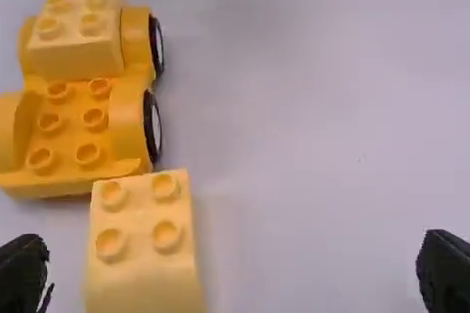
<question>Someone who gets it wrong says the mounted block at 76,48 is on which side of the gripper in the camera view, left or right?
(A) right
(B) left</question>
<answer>(A)</answer>
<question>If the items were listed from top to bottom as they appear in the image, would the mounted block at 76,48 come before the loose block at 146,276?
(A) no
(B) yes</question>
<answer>(B)</answer>
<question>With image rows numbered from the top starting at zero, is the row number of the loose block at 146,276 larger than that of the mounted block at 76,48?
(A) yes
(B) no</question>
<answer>(A)</answer>
